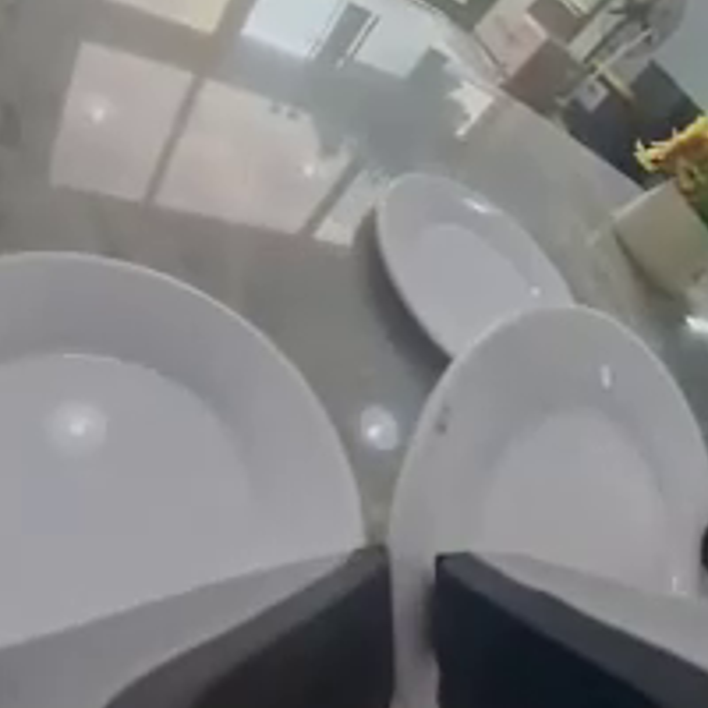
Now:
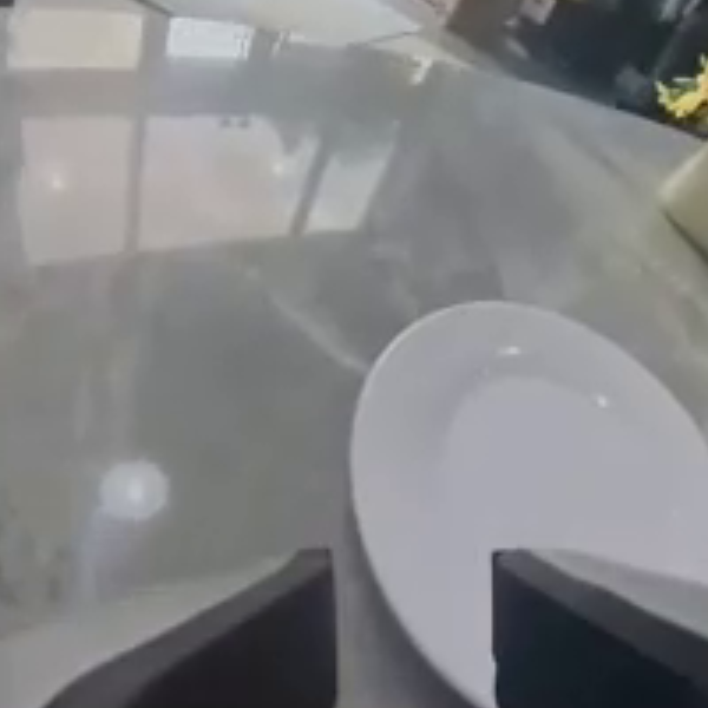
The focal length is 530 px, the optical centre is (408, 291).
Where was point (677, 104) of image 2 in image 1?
[646, 157]
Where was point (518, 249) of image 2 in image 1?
[497, 190]
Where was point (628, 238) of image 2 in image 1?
[577, 226]
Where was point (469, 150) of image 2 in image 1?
[484, 133]
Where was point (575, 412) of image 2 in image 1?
[503, 269]
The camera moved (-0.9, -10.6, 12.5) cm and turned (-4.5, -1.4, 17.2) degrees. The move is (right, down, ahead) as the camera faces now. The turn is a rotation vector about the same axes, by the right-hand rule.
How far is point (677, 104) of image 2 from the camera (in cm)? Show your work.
In image 1: (646, 157)
Lens distortion: too large to triangulate
Depth by eye ≈ 39.2 cm
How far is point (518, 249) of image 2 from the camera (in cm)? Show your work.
In image 1: (497, 190)
Lens distortion: small
Without the rotation = (497, 190) rotated by (4.5, 1.4, -17.2) degrees = (471, 122)
Parallax in y = 122 − 249 = -127 px
Pixels from centre = 122 − 291 = -169 px
Depth = (focal length × move down − pixels from centre × move ahead) ÷ parallax = (530 × (-10.6) − (-169) × 12.5) ÷ (-127) = (-5618 − (-2112.5)) ÷ (-127) = -3505.5 ÷ (-127) = 27.6 cm
